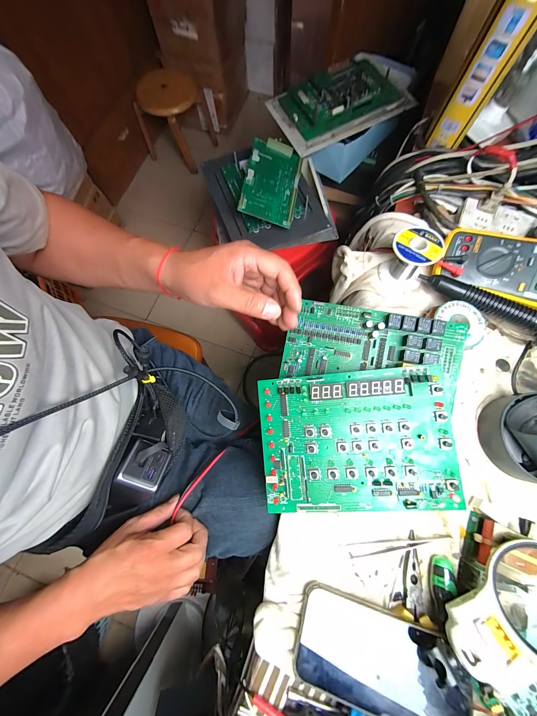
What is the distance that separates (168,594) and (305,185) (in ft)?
2.634

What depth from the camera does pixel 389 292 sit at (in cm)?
39.4

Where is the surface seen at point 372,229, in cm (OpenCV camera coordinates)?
(18.9, -23.4, 46.8)

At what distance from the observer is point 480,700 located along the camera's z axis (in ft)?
0.797

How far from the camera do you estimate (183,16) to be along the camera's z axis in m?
0.941

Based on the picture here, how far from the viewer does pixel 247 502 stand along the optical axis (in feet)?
1.155

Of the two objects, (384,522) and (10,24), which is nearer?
(384,522)

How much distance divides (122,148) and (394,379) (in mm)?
1469

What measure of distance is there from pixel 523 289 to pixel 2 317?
0.563 m

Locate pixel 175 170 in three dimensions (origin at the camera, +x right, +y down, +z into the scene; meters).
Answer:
(-0.487, -0.983, 1.343)

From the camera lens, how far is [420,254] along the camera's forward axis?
1.115ft

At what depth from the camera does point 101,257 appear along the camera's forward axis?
0.290 m

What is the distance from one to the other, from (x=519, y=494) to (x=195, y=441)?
463mm

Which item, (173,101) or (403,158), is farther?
(173,101)

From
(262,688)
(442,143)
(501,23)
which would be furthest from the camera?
(442,143)

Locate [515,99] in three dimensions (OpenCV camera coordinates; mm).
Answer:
(425, -446, 443)

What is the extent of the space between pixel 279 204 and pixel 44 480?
601 millimetres

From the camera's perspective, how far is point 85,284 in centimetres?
32.6

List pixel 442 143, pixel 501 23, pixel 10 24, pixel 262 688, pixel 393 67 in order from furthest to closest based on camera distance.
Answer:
pixel 10 24
pixel 393 67
pixel 442 143
pixel 501 23
pixel 262 688

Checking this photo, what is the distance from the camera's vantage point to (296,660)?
26.3cm

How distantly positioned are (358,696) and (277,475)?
205 millimetres

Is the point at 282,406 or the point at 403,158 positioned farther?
the point at 403,158

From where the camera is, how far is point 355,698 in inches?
9.55
